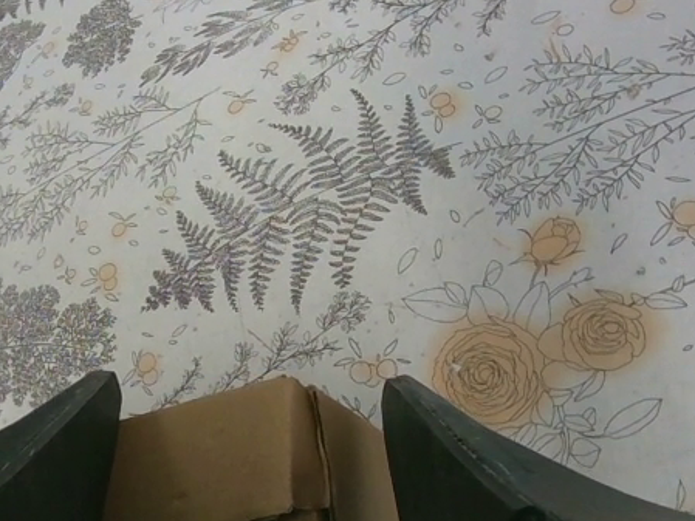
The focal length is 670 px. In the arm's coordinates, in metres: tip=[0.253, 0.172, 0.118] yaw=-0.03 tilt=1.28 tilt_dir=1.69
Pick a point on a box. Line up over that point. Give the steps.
Box: at (249, 520)
Going straight down, the gripper lands at: (250, 392)
Offset right in the image ≈ 0.008 m
Offset up in the image ≈ -0.028 m
Image right, in the arm's axes = (cos(yaw), sin(yaw)) = (cos(-0.03), sin(-0.03)) = (1.000, -0.030)
Image up, in the arm's axes = (-sin(yaw), cos(yaw)) = (0.030, 1.000)
Move = offset right · image right + offset up · image up = 0.008 · (1.000, -0.030) + (-0.028) · (0.030, 1.000) = (0.007, -0.028) m
New position = tip + move = (0.253, 0.172) + (0.007, -0.028) = (0.260, 0.144) m
Length of the move = √(0.007² + (-0.028)²) = 0.029 m
Already lined up (within 0.02 m)? 0.029 ≥ 0.02, so no
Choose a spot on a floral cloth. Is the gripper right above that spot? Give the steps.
Floral cloth: at (491, 163)
Going straight down, the gripper lands at: (250, 392)
Offset right in the image ≈ 0.049 m
Offset up in the image ≈ 0.119 m
Image right, in the arm's axes = (cos(yaw), sin(yaw)) = (cos(-0.03), sin(-0.03)) = (1.000, -0.030)
Image up, in the arm's axes = (-sin(yaw), cos(yaw)) = (0.030, 1.000)
Move = offset right · image right + offset up · image up = 0.049 · (1.000, -0.030) + 0.119 · (0.030, 1.000) = (0.053, 0.118) m
New position = tip + move = (0.253, 0.172) + (0.053, 0.118) = (0.306, 0.290) m
Length of the move = √(0.053² + 0.118²) = 0.129 m
Lined up (within 0.02 m)? 0.129 ≥ 0.02, so no
